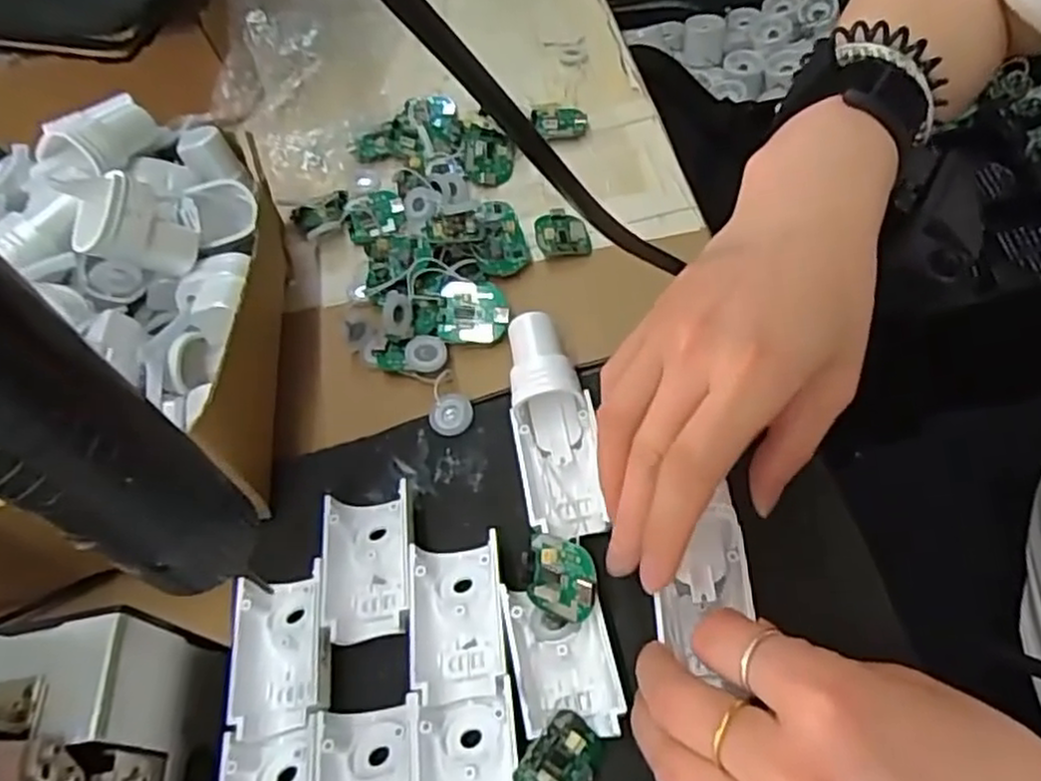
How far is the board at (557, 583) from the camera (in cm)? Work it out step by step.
Endpoints: (563, 538), (563, 620)
Actual span ~ 3.0 cm
Span in the image = 620 - 538 = 82 px
Focal length ~ 740 px
Depth = focal length * actual span / span in the image = 740 * 3.0 / 82 = 27.1 cm
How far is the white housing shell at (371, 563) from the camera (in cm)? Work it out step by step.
Endpoints: (403, 478), (402, 633)
Actual span ~ 6.2 cm
Span in the image = sqrt((403 - 402)**2 + (633 - 478)**2) = 155 px
Depth = focal length * actual span / span in the image = 740 * 6.2 / 155 = 29.6 cm
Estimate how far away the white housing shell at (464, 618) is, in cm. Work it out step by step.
Endpoints: (414, 546), (426, 707)
Actual span ~ 6.1 cm
Span in the image = sqrt((426 - 414)**2 + (707 - 546)**2) = 161 px
Depth = focal length * actual span / span in the image = 740 * 6.1 / 161 = 28.0 cm
